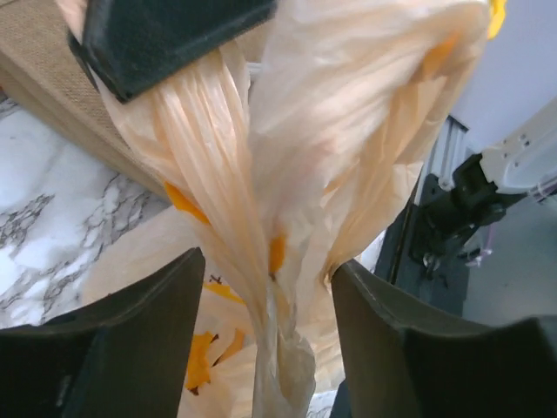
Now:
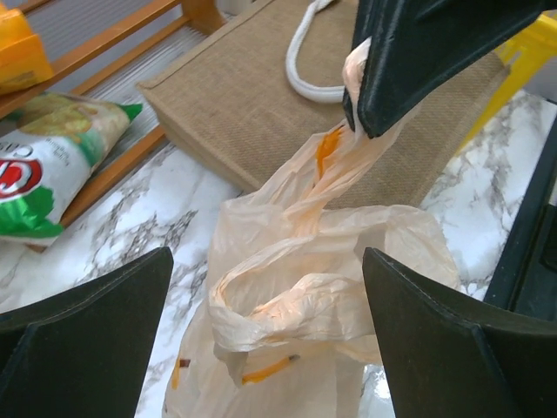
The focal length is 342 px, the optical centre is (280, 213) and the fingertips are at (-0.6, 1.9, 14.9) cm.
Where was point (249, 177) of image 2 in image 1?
[138, 159]
